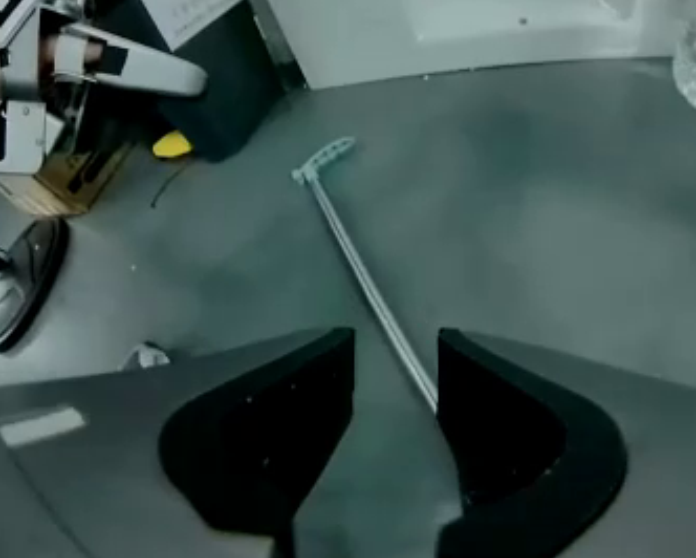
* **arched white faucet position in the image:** Not visible
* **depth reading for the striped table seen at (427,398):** Not visible
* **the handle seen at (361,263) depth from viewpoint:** 42 centimeters
